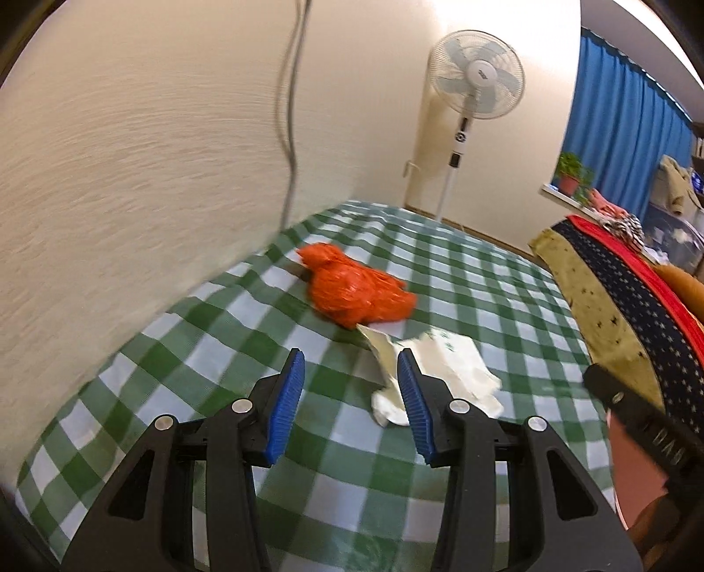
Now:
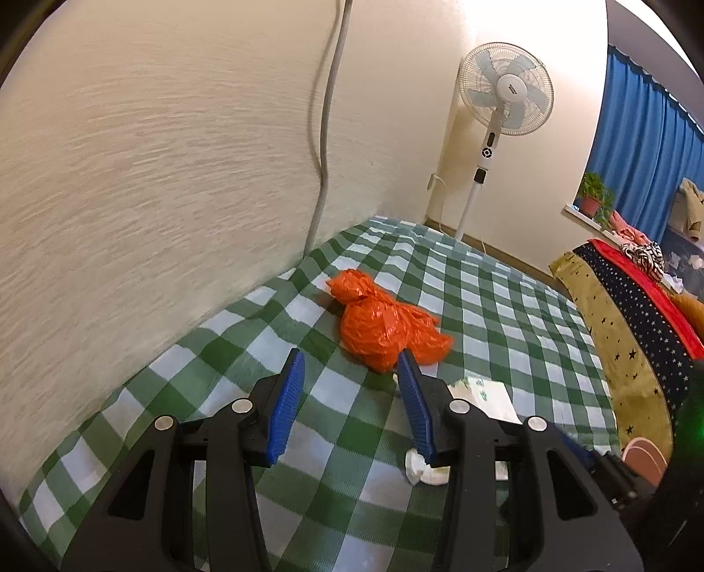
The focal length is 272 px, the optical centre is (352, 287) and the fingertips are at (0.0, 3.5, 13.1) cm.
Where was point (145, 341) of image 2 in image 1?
[138, 309]
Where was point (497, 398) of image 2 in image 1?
[465, 351]
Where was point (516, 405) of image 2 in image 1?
[486, 358]
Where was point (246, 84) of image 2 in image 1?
[217, 83]
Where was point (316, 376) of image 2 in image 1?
[289, 332]
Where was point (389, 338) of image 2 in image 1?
[353, 293]
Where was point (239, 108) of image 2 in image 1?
[212, 104]
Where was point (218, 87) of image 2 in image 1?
[194, 88]
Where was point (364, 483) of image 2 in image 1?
[333, 424]
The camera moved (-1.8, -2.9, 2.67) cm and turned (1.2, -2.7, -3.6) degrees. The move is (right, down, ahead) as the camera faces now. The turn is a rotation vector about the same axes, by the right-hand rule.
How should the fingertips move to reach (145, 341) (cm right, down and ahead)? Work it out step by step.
Same point in image 1: (138, 309)
Lens distortion: too large to triangulate
Depth by eye ≈ 15.5 cm
Right of the camera ≈ -15.3 cm
Down from the camera ≈ 4.0 cm
From the fingertips = (right, down, depth) - fingertips = (-15.3, 4.0, 15.5) - (0.0, 3.5, 13.1) = (-15.3, 0.5, 2.4) cm
Between the fingers? no
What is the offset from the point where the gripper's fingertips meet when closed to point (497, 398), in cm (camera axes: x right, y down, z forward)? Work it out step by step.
Same point in image 1: (465, 351)
Lens distortion: too large to triangulate
Depth by eye ≈ 20.7 cm
Right of the camera ≈ 13.2 cm
Down from the camera ≈ 10.1 cm
From the fingertips = (right, down, depth) - fingertips = (13.2, 10.1, 20.7) - (0.0, 3.5, 13.1) = (13.2, 6.6, 7.6) cm
Between the fingers? no
